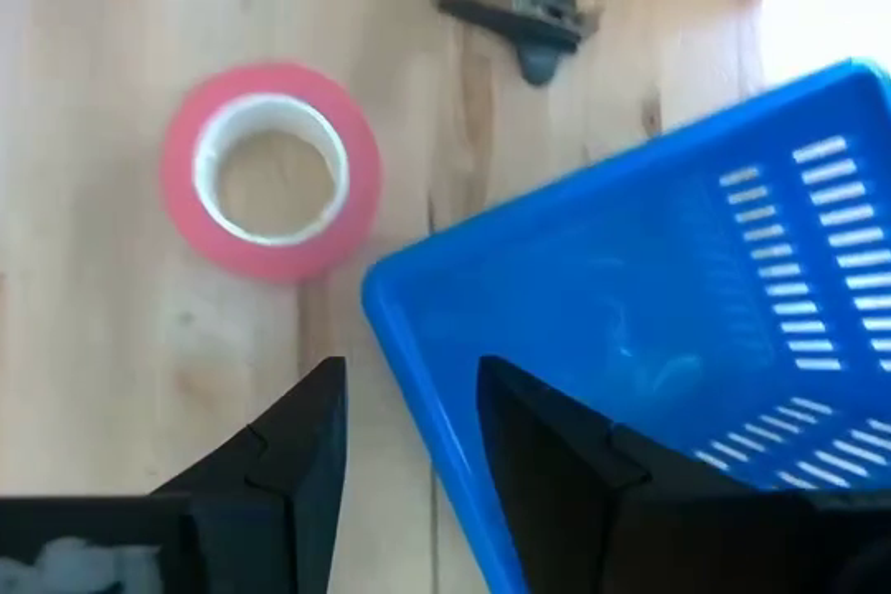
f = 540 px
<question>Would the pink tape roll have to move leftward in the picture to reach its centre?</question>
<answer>No</answer>
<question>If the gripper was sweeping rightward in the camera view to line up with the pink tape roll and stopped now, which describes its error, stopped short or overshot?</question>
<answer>Overshot</answer>
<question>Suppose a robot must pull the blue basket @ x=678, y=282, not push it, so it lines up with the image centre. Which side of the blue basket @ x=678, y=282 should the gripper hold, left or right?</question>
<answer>Left</answer>
